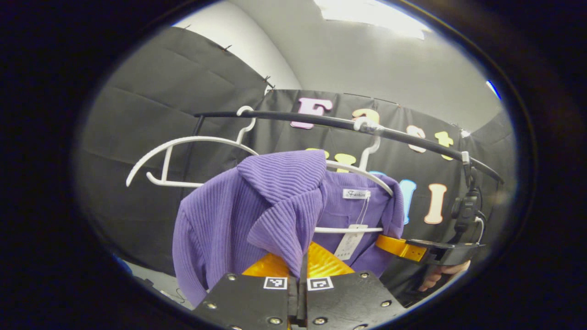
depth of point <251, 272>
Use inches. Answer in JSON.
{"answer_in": 3.0}
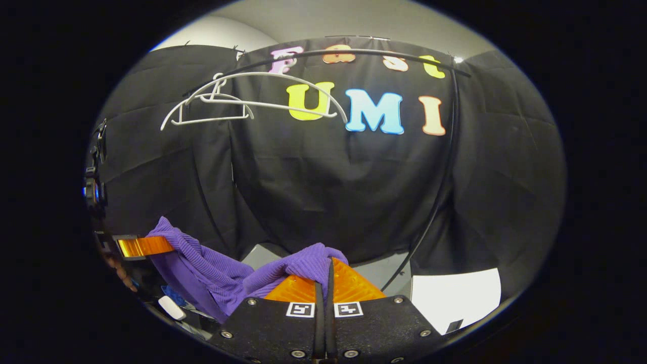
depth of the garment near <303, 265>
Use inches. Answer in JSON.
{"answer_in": 4.4}
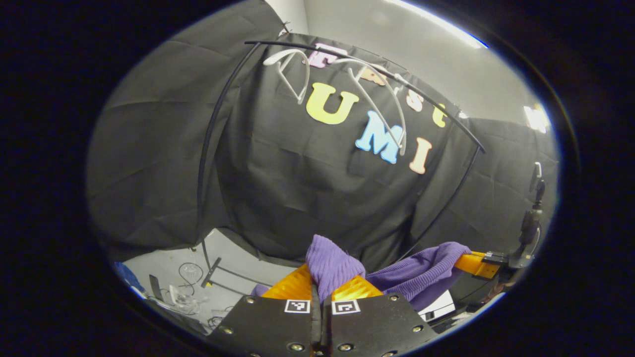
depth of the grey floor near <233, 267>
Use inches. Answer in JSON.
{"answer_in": 31.8}
